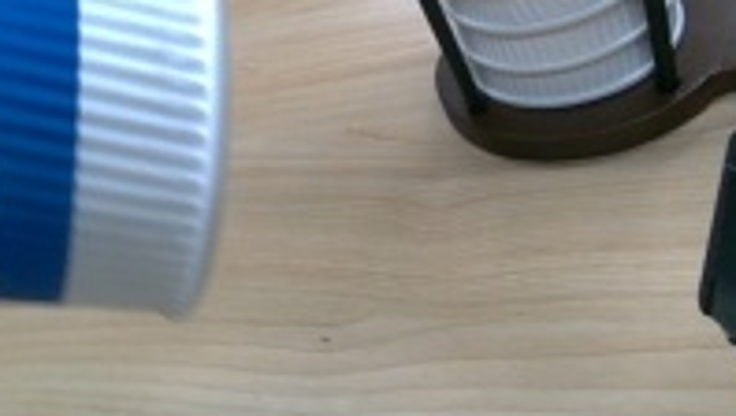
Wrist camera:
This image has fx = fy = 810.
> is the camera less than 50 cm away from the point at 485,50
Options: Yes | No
Yes
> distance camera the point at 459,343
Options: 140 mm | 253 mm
253 mm
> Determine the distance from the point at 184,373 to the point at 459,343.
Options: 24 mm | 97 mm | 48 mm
97 mm
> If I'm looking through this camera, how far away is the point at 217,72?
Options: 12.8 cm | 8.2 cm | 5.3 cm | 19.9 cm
12.8 cm
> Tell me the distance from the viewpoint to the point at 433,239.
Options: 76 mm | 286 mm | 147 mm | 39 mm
286 mm
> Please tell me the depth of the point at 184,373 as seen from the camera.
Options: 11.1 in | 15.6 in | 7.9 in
11.1 in
